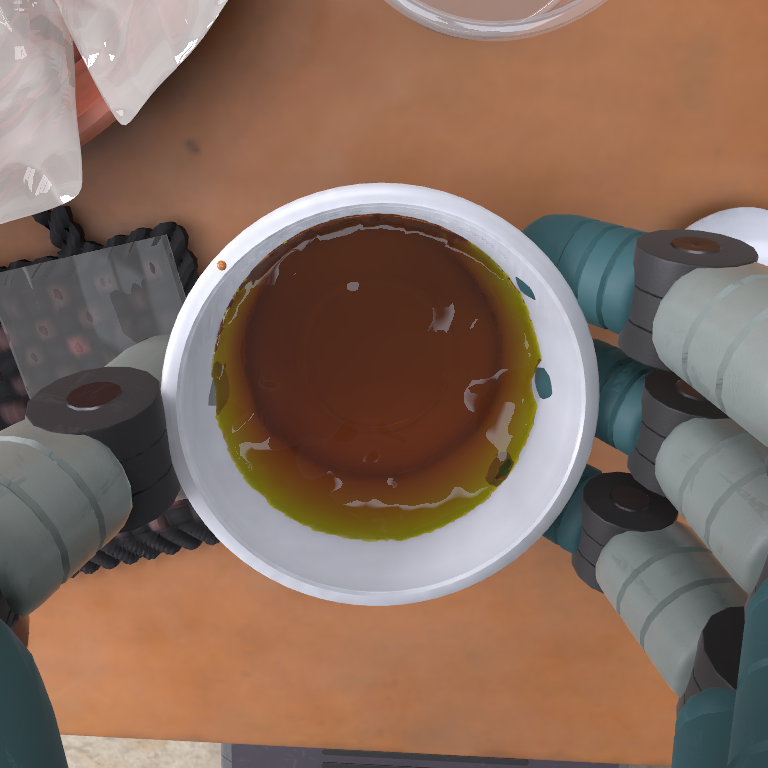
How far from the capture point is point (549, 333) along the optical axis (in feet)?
0.603

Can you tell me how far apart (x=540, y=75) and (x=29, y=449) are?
195mm

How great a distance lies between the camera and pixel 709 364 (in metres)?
0.131

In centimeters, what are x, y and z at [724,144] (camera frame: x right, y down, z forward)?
(11.8, -8.3, 23.4)

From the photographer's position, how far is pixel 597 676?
29.5 cm

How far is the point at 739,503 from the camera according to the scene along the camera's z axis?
139 millimetres

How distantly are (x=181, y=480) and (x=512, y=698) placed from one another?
0.200 meters

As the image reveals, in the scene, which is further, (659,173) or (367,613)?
(367,613)

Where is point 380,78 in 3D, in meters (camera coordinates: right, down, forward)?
(-0.001, -0.104, 0.230)

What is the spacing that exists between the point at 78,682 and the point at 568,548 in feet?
0.757

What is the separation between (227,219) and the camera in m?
0.243

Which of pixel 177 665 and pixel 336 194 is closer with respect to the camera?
pixel 336 194

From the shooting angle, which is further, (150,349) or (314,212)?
(150,349)

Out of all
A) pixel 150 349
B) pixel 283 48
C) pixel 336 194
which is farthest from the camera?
pixel 283 48

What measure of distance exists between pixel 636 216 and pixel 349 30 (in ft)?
0.389

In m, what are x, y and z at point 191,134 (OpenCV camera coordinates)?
(-0.067, -0.087, 0.235)

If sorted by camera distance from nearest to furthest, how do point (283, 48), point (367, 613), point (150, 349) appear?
point (150, 349) → point (283, 48) → point (367, 613)

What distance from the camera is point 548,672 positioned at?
295 millimetres

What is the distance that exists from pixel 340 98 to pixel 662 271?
13.6cm

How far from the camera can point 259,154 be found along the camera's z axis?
9.33 inches

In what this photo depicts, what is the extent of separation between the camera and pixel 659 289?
0.486 feet

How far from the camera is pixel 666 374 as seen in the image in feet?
0.577

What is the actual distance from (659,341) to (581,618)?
0.590 ft
